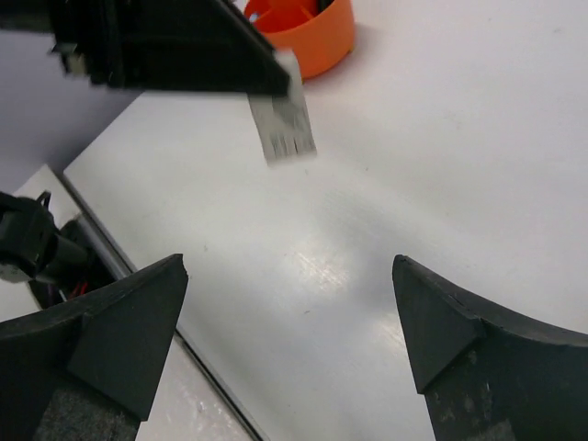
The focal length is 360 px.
Between the spot at pixel (467,144) and the spot at pixel (232,39), the greater distance from the camera belongs to the spot at pixel (467,144).
As far as I can tell, the spot at pixel (365,410) is 12in from the camera.
Comparing how far the spot at pixel (135,114) and the spot at pixel (98,333) are from the camera, the nearer is the spot at pixel (98,333).
